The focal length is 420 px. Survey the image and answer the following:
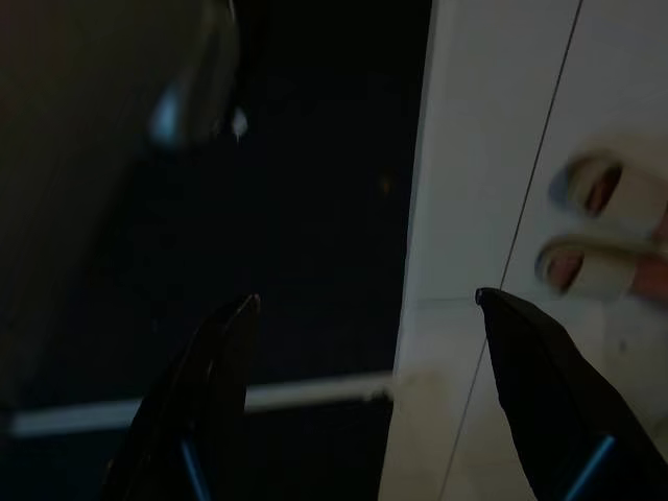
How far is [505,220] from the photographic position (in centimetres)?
72.0

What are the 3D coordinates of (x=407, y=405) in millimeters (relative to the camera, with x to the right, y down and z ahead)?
(156, 340, 899)

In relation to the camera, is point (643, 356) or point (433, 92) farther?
point (643, 356)

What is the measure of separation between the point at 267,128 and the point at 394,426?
2.258ft

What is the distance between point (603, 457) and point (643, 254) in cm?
85.3

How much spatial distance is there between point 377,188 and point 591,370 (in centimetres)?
59.4

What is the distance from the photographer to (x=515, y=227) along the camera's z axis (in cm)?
73.0

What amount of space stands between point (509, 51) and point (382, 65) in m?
0.184

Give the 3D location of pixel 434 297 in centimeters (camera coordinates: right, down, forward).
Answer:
(18.4, 9.6, 77.4)

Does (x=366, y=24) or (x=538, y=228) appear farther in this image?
(x=538, y=228)

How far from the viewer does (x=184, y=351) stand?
0.265 feet

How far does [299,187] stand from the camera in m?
0.638

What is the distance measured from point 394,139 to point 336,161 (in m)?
0.090

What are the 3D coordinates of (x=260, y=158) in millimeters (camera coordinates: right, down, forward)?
(-106, -126, 608)

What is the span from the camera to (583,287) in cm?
75.7

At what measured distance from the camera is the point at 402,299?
767 mm

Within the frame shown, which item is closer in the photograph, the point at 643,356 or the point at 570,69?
the point at 570,69

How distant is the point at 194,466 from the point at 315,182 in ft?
1.920

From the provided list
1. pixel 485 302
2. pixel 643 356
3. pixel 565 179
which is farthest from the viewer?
pixel 643 356

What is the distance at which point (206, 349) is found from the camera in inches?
3.17

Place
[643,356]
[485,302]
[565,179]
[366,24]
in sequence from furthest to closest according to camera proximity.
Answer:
[643,356] → [565,179] → [366,24] → [485,302]

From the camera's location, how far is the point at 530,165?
67.5 cm

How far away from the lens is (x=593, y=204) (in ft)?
2.254
